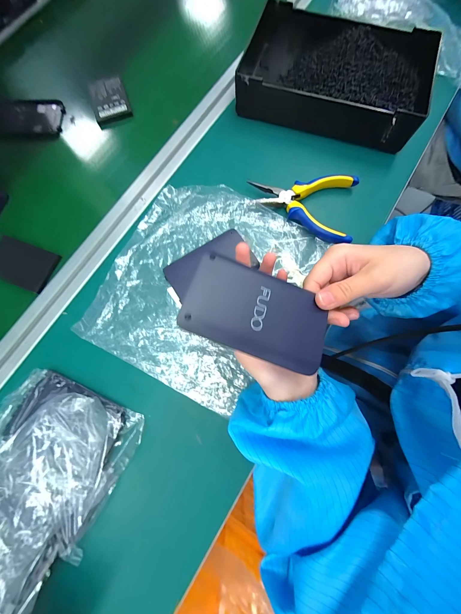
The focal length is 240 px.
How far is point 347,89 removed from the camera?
33.9 centimetres

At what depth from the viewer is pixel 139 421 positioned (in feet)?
0.885

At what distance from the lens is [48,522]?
22.2cm

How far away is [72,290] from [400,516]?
1.366 feet

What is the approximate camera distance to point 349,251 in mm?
209

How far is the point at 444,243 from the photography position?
0.198m

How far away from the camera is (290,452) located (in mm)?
190

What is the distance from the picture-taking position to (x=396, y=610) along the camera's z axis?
75 millimetres

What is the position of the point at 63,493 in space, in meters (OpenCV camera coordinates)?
(-0.166, 0.186, 0.234)

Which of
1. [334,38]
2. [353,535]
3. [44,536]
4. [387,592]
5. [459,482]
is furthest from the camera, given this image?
[334,38]

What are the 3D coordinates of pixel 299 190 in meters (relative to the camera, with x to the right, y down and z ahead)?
(0.094, -0.157, 0.318)

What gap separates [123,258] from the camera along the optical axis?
31.2 centimetres

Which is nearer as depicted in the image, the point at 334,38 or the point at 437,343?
the point at 437,343

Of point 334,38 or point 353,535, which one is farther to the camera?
point 334,38

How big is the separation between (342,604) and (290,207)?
0.365 metres

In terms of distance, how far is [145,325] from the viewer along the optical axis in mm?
293

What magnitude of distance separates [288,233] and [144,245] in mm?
197

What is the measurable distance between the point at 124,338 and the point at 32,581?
0.730 feet

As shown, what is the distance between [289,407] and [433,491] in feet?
0.326

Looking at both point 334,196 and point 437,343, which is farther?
point 334,196

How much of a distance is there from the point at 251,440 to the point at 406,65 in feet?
1.800

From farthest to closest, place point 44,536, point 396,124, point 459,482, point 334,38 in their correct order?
point 334,38 → point 396,124 → point 44,536 → point 459,482

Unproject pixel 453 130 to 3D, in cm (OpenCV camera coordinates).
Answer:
(49.8, -39.3, 52.4)
